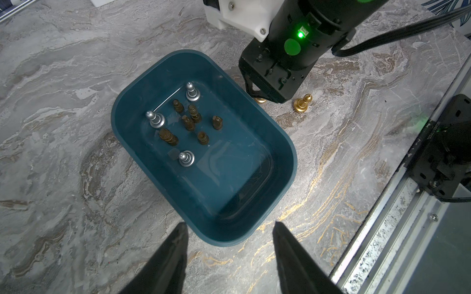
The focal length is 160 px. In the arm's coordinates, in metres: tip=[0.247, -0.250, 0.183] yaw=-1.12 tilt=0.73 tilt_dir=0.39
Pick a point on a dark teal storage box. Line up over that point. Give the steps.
Dark teal storage box: at (229, 177)
Where the gripper would land: (226, 203)
Error right in the image ≈ 0.004 m
Error up in the image ≈ 0.036 m
Image right, in the arm's axes = (cos(yaw), sin(yaw)) = (cos(-1.12), sin(-1.12)) = (0.436, -0.900)
Image up, in the arm's axes = (-sin(yaw), cos(yaw)) = (0.900, 0.436)
Move = error right × image right + error up × image up = 0.004 × (0.436, -0.900) + 0.036 × (0.900, 0.436) = (0.034, 0.012) m
Target = tip + move = (0.247, -0.250) + (0.034, 0.012) = (0.281, -0.238) m
Distance to move = √(0.034² + 0.012²) = 0.036 m
Lined up already (within 0.02 m)? 0.036 ≥ 0.02, so no
